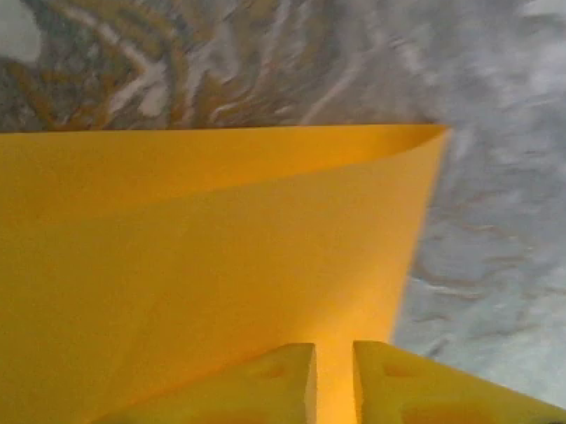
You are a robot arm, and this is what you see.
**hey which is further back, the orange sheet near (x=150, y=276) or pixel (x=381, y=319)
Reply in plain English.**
Between pixel (x=381, y=319) and the orange sheet near (x=150, y=276), the one that lies farther from the camera is pixel (x=381, y=319).

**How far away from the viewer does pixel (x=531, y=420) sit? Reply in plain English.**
From the lens, pixel (x=531, y=420) is about 64 millimeters away.

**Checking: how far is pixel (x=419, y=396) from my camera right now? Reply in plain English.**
From the viewpoint of this photo, pixel (x=419, y=396) is 72 millimeters away.

